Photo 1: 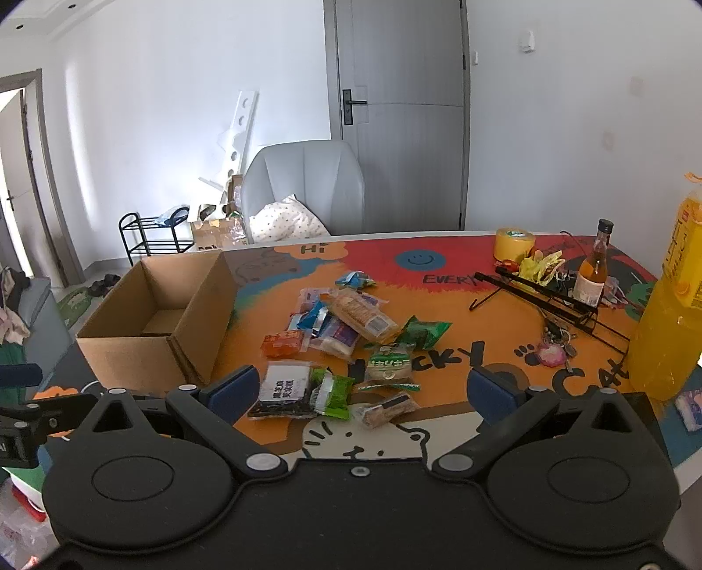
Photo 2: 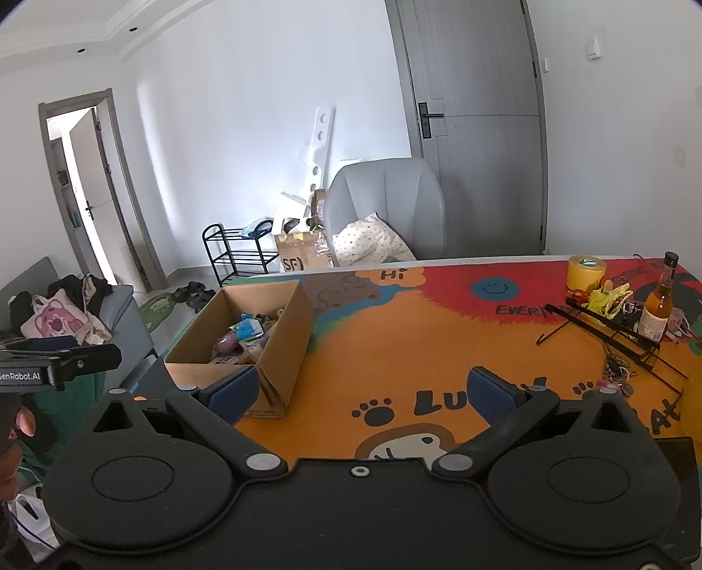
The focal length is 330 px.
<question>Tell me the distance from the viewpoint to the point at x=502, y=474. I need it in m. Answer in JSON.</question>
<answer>{"answer_m": 0.050}</answer>
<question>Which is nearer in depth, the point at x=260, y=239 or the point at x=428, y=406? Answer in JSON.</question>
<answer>{"answer": "point at x=428, y=406"}</answer>
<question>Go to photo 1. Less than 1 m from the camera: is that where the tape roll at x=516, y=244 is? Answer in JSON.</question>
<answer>{"answer": true}</answer>
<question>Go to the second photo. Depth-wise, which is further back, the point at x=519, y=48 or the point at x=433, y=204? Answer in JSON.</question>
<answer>{"answer": "point at x=519, y=48"}</answer>
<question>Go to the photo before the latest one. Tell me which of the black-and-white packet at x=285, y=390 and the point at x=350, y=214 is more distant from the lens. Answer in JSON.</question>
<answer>{"answer": "point at x=350, y=214"}</answer>
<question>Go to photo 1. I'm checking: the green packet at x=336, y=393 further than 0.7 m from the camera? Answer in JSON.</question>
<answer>{"answer": false}</answer>
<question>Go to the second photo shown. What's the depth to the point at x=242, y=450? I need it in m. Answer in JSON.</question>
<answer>{"answer_m": 0.059}</answer>
